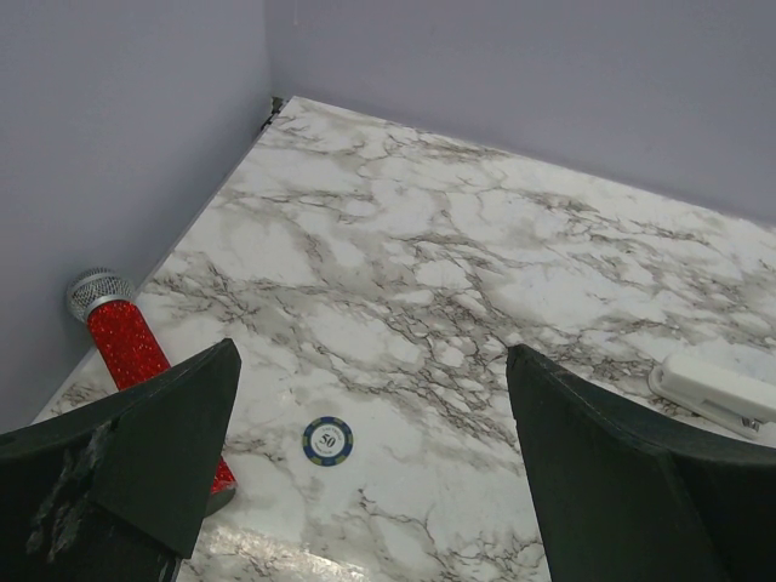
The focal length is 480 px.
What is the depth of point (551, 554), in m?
0.110
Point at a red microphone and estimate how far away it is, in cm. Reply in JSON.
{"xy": [101, 294], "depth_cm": 38.1}
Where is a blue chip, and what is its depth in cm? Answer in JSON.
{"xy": [327, 439], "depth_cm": 37.5}
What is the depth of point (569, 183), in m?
0.625
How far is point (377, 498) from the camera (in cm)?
35.3
